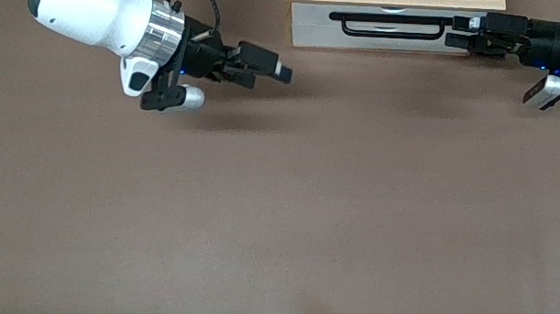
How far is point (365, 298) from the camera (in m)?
0.993
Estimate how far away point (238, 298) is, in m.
0.990
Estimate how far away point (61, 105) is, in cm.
110.0
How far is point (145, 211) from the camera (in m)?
1.037
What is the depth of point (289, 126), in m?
1.086
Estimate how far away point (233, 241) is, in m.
1.021
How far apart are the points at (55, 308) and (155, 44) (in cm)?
53.5
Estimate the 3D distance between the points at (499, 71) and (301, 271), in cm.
51.4
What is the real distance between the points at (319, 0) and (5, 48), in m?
0.625
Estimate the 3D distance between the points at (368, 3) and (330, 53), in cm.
21.1
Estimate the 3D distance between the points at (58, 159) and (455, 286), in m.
0.724
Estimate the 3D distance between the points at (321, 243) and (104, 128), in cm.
43.8
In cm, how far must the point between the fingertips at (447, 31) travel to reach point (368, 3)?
13.3
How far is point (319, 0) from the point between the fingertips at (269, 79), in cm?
15.1
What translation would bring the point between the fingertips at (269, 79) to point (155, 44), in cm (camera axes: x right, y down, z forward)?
-13.7, -4.4, -15.4
